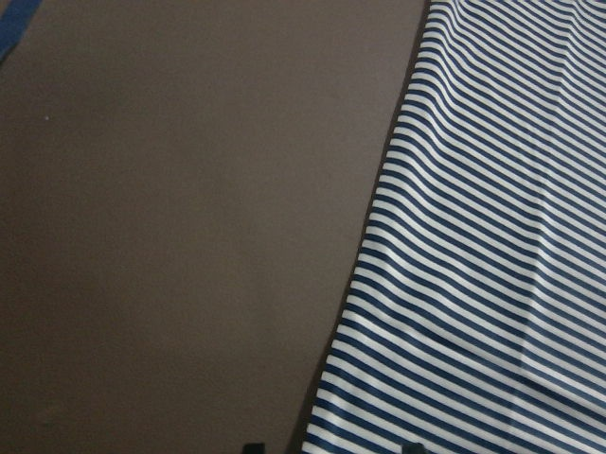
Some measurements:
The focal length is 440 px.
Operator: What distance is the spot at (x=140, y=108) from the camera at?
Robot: Measured from the camera, the spot at (x=140, y=108) is 7.3 inches away.
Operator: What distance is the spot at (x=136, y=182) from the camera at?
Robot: Measured from the camera, the spot at (x=136, y=182) is 7.0 inches away.
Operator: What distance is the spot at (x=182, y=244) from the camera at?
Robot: Measured from the camera, the spot at (x=182, y=244) is 6.9 inches away.
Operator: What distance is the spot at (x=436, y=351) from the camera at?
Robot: Measured from the camera, the spot at (x=436, y=351) is 7.8 inches away.
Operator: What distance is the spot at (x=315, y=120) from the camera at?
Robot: Measured from the camera, the spot at (x=315, y=120) is 8.1 inches away.
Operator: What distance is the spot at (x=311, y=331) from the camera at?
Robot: Measured from the camera, the spot at (x=311, y=331) is 7.1 inches away.
